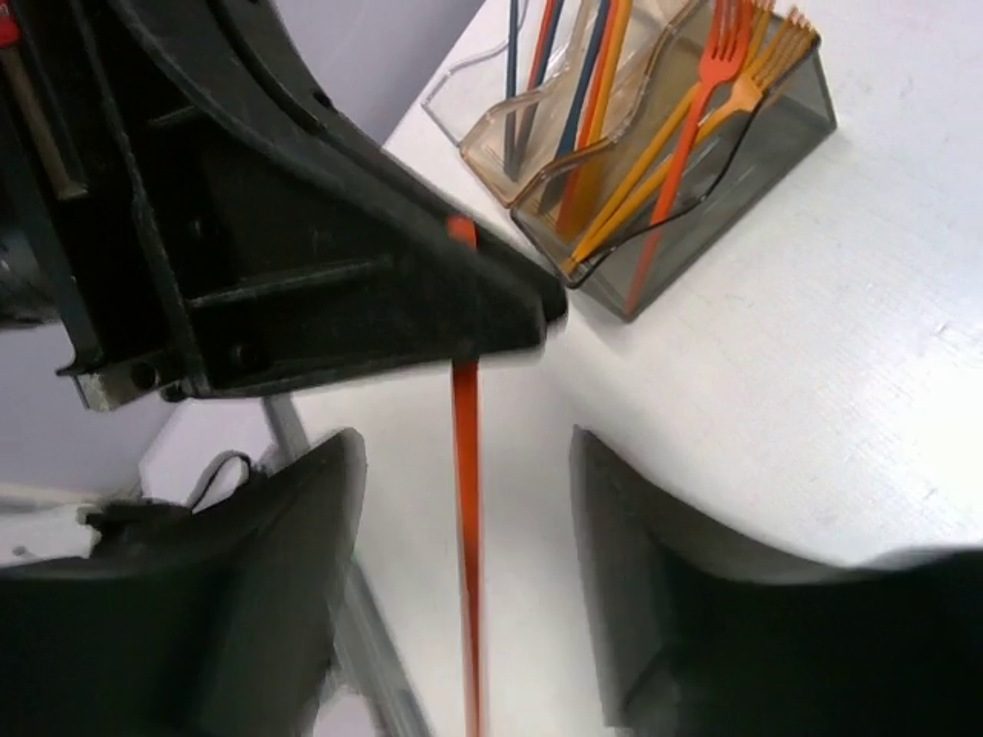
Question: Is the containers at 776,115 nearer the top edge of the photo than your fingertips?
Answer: Yes.

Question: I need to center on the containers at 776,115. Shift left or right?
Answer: The answer is right.

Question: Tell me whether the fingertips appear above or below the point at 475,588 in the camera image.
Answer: The fingertips appear above the point at 475,588 in the camera image.

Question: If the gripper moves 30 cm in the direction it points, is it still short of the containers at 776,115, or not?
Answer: No

